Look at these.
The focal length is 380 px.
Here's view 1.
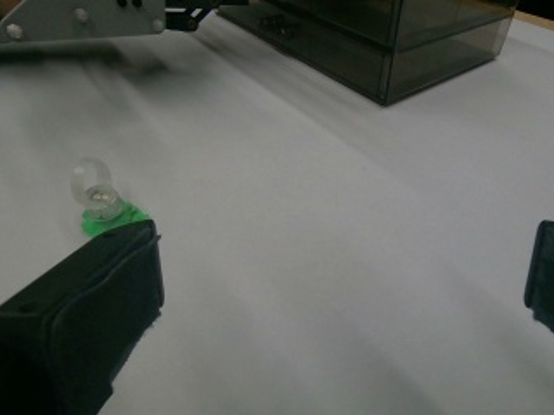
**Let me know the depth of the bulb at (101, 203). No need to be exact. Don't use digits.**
Seventeen centimetres

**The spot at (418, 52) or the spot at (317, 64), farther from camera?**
The spot at (317, 64)

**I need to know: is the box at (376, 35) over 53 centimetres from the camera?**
No

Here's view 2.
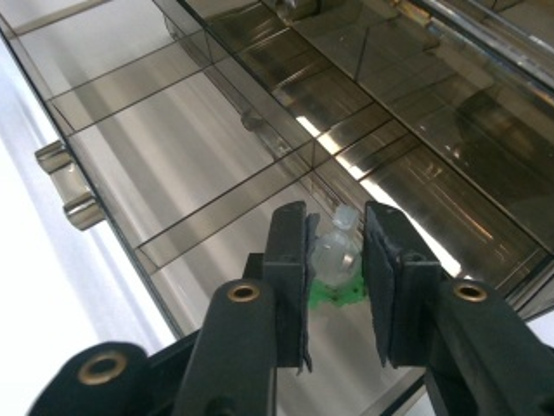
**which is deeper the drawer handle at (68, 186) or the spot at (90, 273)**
The spot at (90, 273)

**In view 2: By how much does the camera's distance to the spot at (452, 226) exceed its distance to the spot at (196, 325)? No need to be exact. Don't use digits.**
Two centimetres

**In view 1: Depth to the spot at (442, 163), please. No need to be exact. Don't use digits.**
Twenty centimetres

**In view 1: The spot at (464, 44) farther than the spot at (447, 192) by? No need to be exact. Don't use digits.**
Seven centimetres

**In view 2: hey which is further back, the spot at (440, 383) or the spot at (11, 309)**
The spot at (11, 309)

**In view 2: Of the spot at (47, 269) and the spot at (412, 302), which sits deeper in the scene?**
The spot at (47, 269)

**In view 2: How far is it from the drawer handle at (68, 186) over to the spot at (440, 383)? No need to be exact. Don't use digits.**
Twelve centimetres

